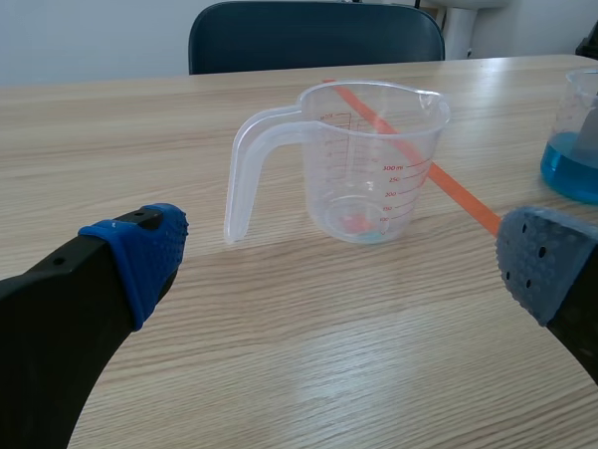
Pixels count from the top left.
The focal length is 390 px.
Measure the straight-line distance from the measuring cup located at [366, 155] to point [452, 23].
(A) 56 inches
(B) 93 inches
B
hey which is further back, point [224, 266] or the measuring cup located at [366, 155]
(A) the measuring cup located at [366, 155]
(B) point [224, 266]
B
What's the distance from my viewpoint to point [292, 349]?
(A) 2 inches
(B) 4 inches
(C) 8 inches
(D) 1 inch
C
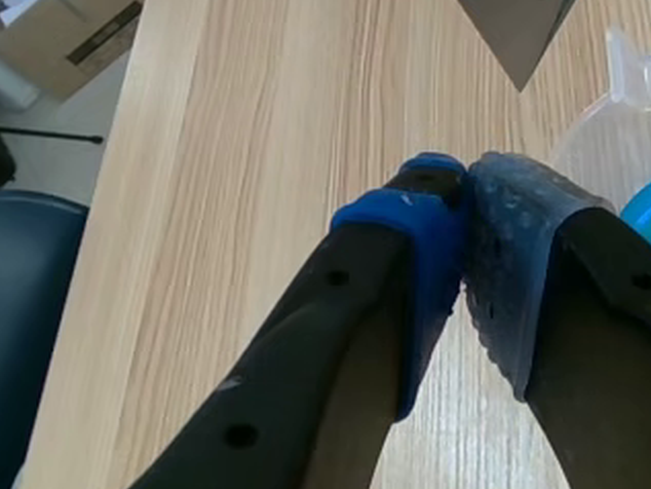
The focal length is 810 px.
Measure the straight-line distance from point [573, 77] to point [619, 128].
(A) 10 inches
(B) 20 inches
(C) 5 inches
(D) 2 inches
C
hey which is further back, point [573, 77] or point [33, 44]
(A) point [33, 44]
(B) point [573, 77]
A
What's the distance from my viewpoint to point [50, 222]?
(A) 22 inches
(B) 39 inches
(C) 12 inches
A
